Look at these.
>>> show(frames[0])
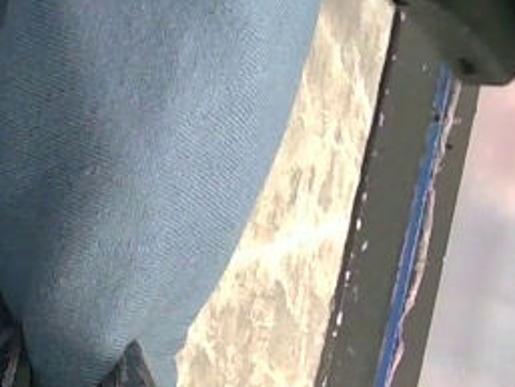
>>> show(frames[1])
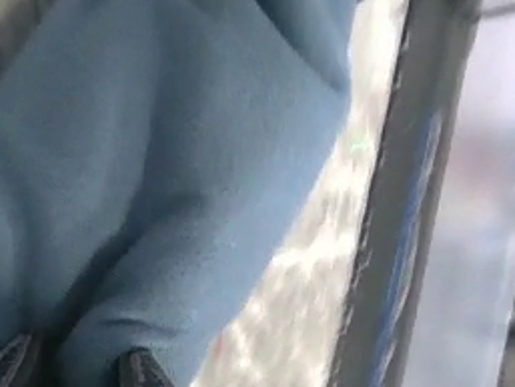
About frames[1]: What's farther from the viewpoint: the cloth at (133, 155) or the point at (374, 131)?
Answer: The point at (374, 131) is deeper.
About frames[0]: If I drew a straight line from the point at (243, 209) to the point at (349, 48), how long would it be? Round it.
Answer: It's about 15 centimeters.
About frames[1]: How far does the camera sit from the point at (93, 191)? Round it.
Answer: Maybe 15 centimeters.
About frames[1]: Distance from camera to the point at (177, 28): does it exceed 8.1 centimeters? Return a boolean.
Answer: true
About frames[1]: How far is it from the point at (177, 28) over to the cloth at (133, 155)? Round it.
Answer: approx 3 centimeters
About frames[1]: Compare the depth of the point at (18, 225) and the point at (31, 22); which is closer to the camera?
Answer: The point at (18, 225) is closer to the camera.
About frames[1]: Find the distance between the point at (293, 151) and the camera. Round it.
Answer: The point at (293, 151) sits about 18 centimeters away.
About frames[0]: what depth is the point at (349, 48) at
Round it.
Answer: About 29 centimeters.
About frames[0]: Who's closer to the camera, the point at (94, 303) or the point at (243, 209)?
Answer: The nearer one is the point at (94, 303).
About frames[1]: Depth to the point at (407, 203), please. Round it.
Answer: Its depth is about 46 centimeters.
